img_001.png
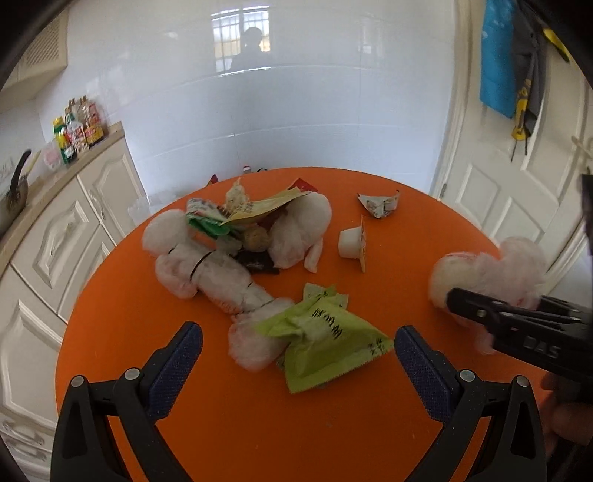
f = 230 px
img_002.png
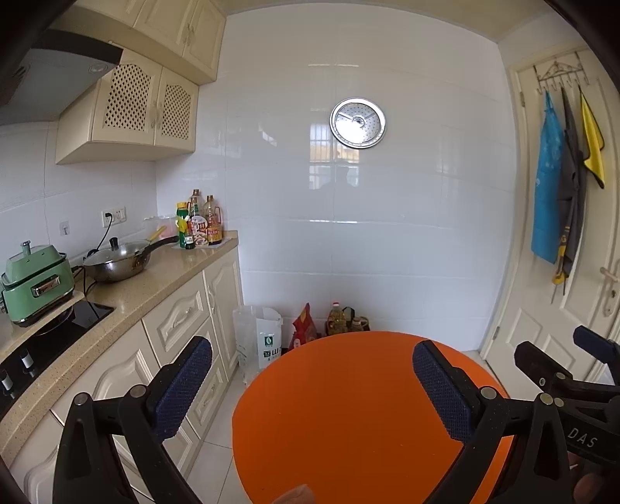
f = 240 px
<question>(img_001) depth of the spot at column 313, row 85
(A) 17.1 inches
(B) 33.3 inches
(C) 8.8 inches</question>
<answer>(B)</answer>
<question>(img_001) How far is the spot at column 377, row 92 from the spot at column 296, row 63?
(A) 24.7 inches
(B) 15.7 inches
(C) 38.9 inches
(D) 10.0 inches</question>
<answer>(B)</answer>
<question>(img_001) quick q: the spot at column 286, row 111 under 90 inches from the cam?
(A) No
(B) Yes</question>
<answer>(B)</answer>
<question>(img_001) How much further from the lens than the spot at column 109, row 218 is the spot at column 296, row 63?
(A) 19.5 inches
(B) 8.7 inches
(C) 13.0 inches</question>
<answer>(B)</answer>
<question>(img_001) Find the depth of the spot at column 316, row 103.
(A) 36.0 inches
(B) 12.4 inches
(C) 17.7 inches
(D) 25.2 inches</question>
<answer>(A)</answer>
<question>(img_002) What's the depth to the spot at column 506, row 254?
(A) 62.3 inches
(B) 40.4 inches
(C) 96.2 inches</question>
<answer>(B)</answer>
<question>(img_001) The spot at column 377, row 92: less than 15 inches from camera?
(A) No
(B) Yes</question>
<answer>(A)</answer>
